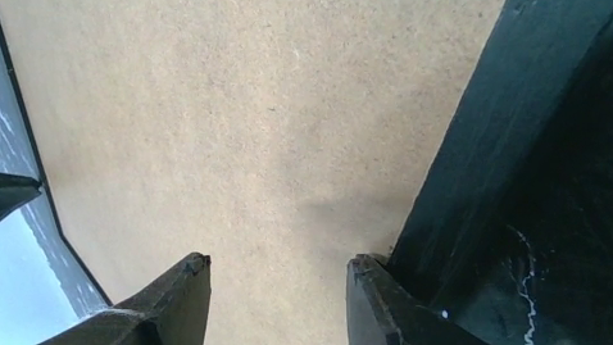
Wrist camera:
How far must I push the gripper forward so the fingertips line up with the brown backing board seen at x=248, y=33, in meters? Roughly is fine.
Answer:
0.05 meters.
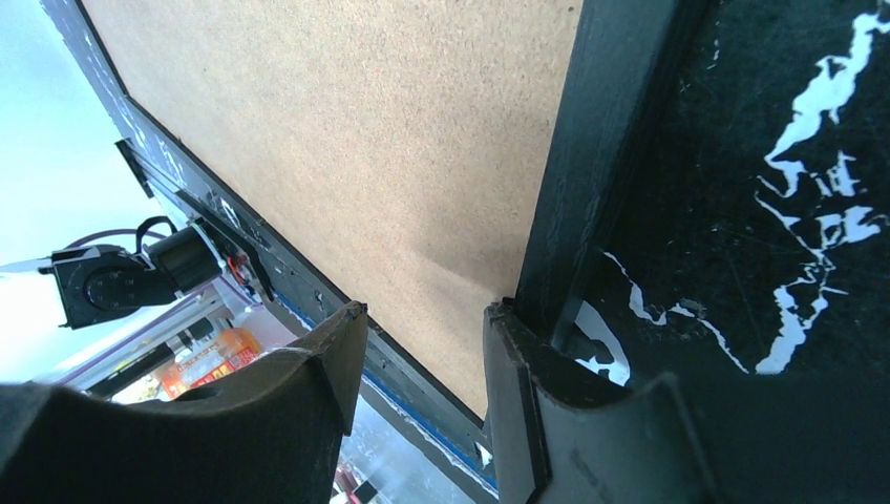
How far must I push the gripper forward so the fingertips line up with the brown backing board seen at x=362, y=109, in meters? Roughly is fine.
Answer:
0.05 meters.
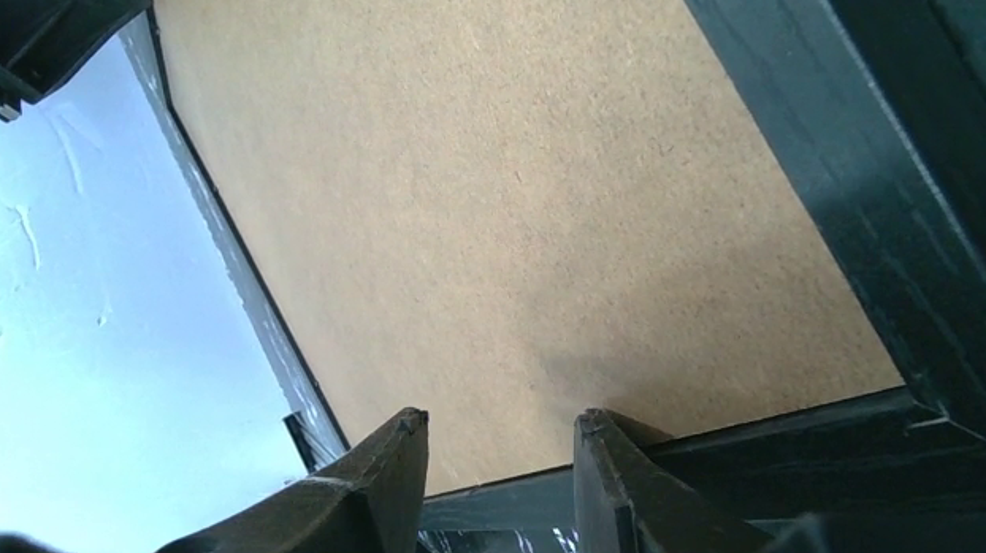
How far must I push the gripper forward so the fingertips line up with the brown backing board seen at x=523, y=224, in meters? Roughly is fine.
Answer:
0.03 meters.
